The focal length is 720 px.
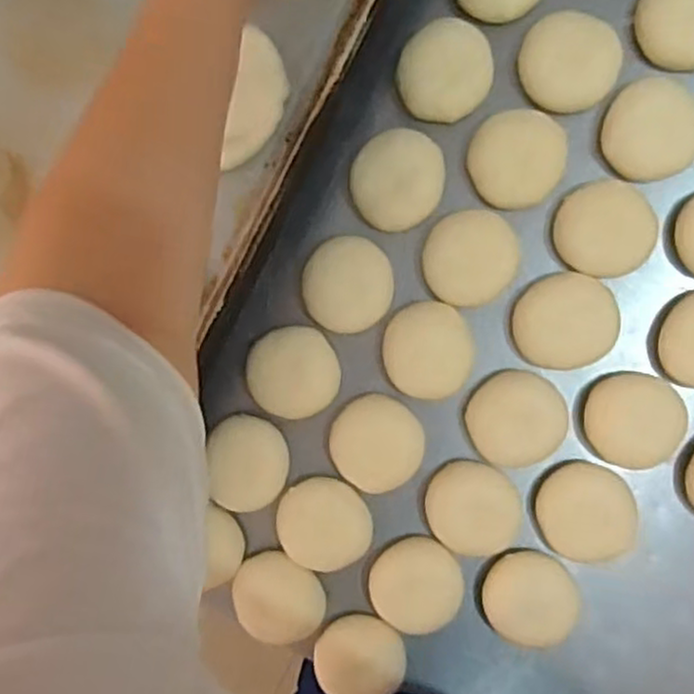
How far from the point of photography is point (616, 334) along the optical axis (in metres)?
0.50

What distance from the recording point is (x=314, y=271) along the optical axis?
503 mm

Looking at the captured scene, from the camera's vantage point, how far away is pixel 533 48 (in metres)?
0.49

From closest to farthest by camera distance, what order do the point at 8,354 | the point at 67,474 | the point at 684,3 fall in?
1. the point at 67,474
2. the point at 8,354
3. the point at 684,3

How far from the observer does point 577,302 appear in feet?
1.63

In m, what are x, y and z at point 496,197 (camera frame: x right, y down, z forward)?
(0.105, -0.105, 0.506)

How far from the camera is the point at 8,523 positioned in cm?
21.5

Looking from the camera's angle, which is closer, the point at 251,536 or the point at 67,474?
the point at 67,474

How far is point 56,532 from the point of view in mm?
214

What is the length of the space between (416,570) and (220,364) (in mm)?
206

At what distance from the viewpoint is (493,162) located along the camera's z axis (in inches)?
19.66

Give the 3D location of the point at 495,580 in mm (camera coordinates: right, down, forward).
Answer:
(107, 169, 521)

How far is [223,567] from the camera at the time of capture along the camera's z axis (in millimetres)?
529

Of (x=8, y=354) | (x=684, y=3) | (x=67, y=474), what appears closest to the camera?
(x=67, y=474)

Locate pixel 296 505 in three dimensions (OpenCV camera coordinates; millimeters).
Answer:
(-37, 116, 527)

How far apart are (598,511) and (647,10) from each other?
34.3 centimetres

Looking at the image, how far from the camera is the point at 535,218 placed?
1.679 feet

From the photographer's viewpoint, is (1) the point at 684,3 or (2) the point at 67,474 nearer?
(2) the point at 67,474

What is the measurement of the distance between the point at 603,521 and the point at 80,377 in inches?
15.08

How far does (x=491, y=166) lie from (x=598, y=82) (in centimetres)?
9.1

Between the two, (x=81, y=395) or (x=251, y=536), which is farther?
(x=251, y=536)

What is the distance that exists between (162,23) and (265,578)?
0.37 metres

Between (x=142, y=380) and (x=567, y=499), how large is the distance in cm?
34.5
